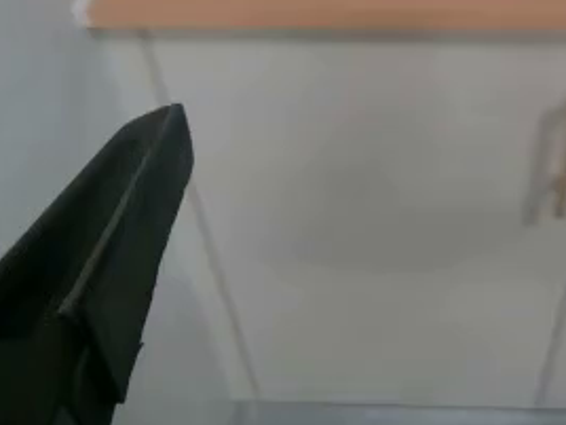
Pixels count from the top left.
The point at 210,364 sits 88 cm from the camera.
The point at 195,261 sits 76 cm from the camera.
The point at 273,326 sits 83 cm from the camera.
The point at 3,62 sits 41 cm from the camera.
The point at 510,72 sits 51 cm from the camera.
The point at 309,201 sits 65 cm from the camera.
